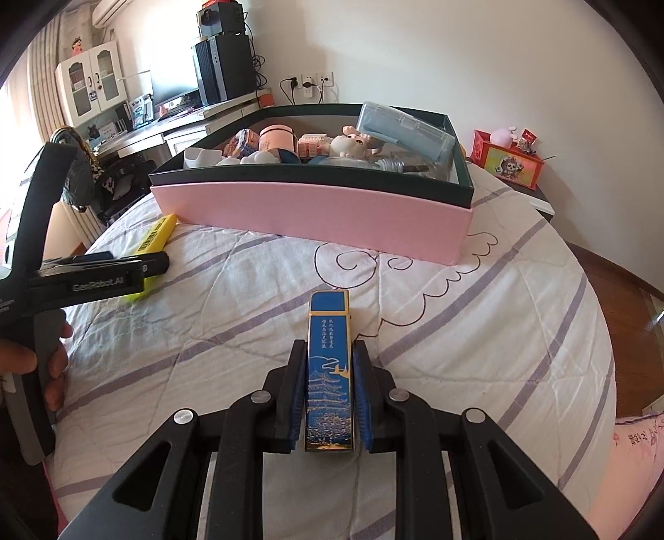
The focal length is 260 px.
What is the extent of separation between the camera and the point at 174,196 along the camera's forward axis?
200mm

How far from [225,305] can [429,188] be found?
14.0 cm

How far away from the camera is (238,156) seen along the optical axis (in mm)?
252

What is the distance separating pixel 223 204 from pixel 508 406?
236mm

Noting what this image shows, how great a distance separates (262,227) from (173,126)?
115.7cm

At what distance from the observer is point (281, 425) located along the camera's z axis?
6.7 centimetres

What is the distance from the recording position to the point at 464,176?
0.140m

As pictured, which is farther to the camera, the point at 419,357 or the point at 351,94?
the point at 351,94

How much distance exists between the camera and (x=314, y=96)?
3.531 ft

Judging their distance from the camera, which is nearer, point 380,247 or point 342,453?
point 342,453

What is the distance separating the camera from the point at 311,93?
1.068 meters

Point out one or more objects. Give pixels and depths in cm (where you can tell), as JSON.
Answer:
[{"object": "pink box", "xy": [316, 216], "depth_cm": 17.0}, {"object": "red box", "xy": [511, 158], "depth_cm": 80.8}, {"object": "clear case", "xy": [407, 129]}]

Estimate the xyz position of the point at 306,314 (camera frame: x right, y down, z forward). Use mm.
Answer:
(-12, 17, 144)

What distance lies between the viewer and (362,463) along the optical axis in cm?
8.9

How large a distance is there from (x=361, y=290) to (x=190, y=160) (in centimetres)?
21.6

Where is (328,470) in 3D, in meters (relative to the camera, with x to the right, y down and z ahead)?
(0.001, 0.080, 0.088)

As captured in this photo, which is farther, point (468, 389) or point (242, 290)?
point (242, 290)

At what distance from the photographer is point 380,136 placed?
201mm
